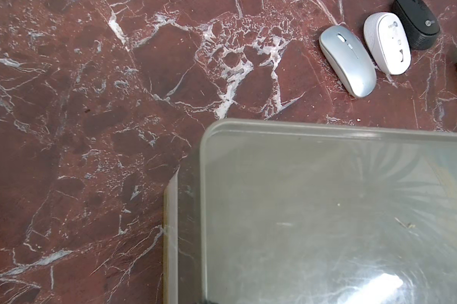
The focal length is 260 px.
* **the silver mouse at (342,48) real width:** 5.7 cm
